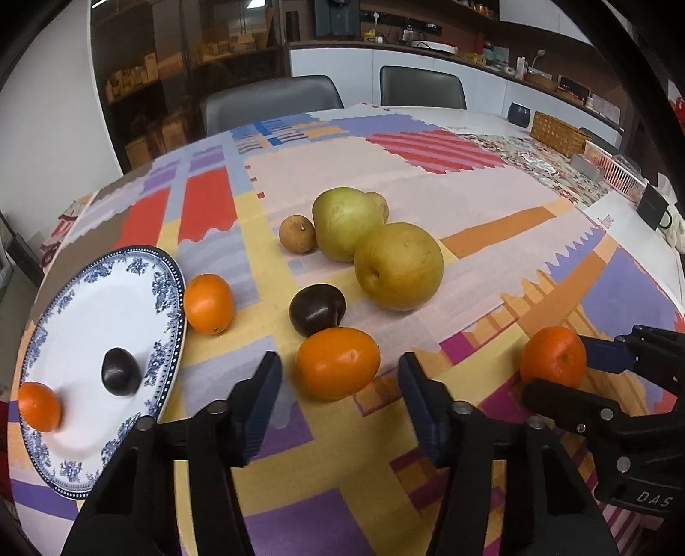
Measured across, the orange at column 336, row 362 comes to 4 centimeters.
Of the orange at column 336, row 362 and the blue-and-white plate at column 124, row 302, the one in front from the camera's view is the orange.
